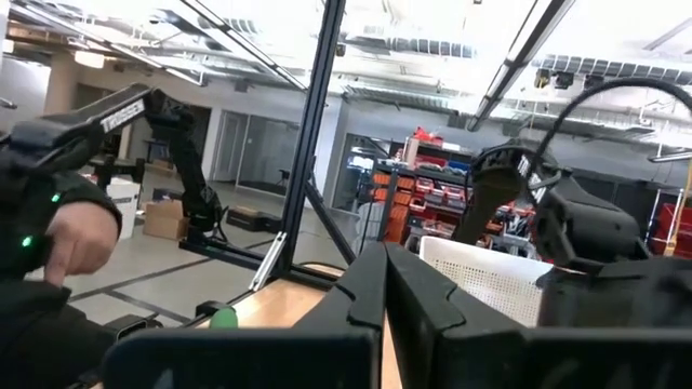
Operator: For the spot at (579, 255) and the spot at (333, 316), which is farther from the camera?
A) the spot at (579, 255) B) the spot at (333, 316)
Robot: A)
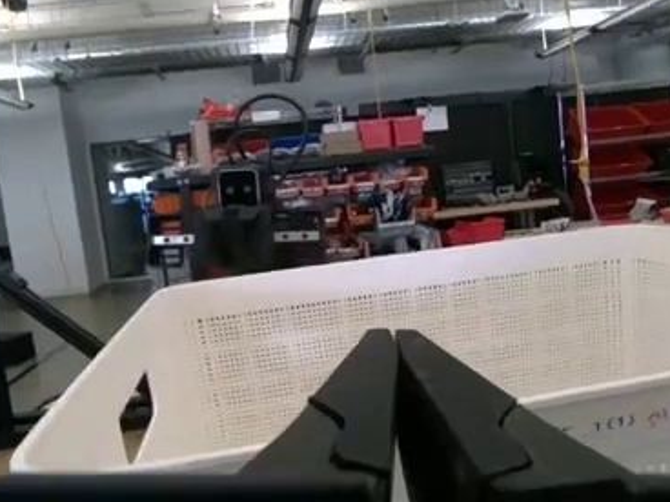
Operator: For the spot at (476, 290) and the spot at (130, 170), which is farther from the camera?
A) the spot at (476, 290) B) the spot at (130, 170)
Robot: B)
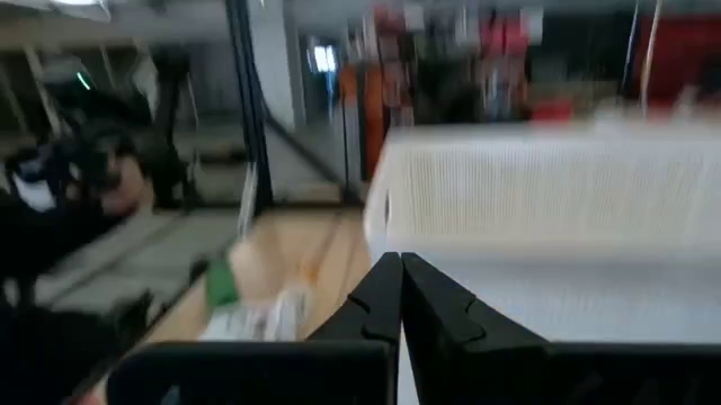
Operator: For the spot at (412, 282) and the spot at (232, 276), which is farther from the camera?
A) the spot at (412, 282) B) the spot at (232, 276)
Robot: B)
